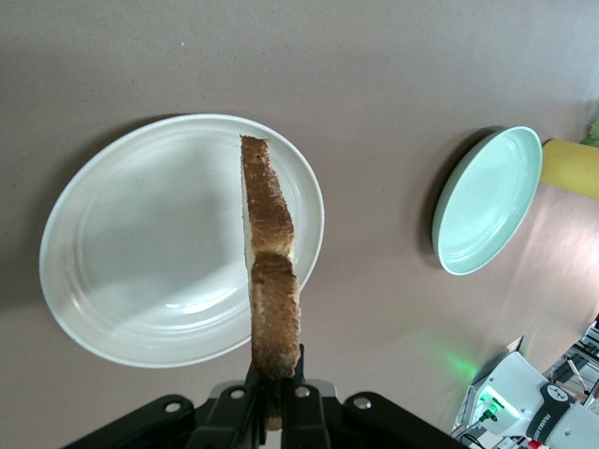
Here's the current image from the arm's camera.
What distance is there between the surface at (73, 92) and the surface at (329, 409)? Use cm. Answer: around 20.9 centimeters
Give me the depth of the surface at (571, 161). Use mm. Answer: around 490 millimeters
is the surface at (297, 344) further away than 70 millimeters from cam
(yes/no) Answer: yes
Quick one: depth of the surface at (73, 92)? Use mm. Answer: around 200 millimeters
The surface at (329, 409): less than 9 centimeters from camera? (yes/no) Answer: no
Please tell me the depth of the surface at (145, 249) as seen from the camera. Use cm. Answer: around 24.3 centimeters
